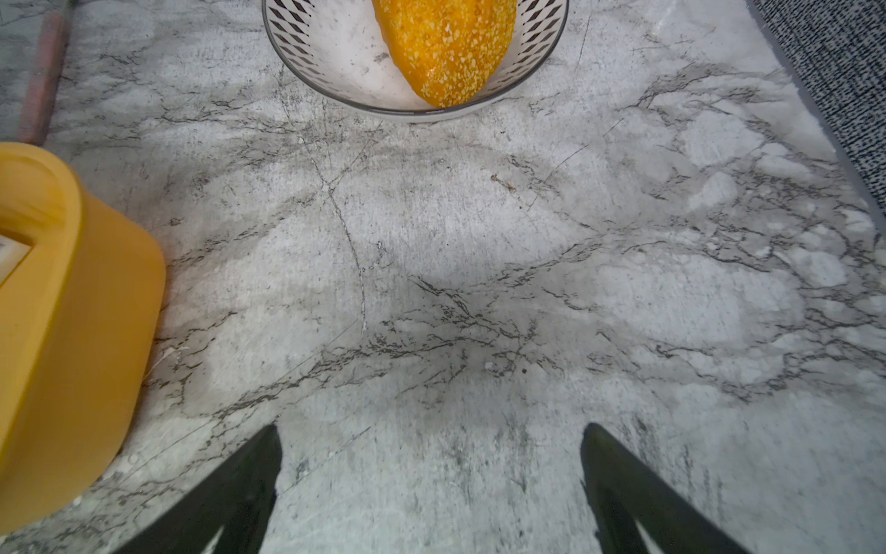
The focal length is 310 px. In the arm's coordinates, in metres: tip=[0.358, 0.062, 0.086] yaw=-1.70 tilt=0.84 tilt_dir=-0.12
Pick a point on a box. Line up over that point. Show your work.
Box: pixel (71, 312)
Where the gripper would land: (434, 428)
Gap right in the picture ≈ -0.145 m
Gap up in the picture ≈ 0.041 m
Picture right, in the arm's axes = (cos(yaw), sin(yaw)) = (cos(-1.70), sin(-1.70)) = (-0.129, -0.992)
Picture up, in the arm's axes = (-sin(yaw), cos(yaw)) = (0.992, -0.129)
Move = gap right × picture right + gap up × picture up = -0.145 × (-0.129, -0.992) + 0.041 × (0.992, -0.129) = (0.059, 0.139) m
Target = tip + move = (0.358, 0.062) + (0.059, 0.139) = (0.417, 0.201) m
Distance to move = √(0.059² + 0.139²) = 0.151 m
Lined up already (within 0.02 m)? 0.151 ≥ 0.02, so no
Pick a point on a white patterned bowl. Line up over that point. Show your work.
White patterned bowl: pixel (336, 72)
Where the gripper would land: (434, 428)
Gap right in the picture ≈ -0.073 m
Gap up in the picture ≈ 0.222 m
Picture right, in the arm's axes = (cos(yaw), sin(yaw)) = (cos(-1.70), sin(-1.70)) = (-0.129, -0.992)
Picture up, in the arm's axes = (-sin(yaw), cos(yaw)) = (0.992, -0.129)
Move = gap right × picture right + gap up × picture up = -0.073 × (-0.129, -0.992) + 0.222 × (0.992, -0.129) = (0.230, 0.044) m
Target = tip + move = (0.358, 0.062) + (0.230, 0.044) = (0.588, 0.106) m
Distance to move = √(0.230² + 0.044²) = 0.234 m
Lined up already (within 0.02 m)? 0.234 ≥ 0.02, so no
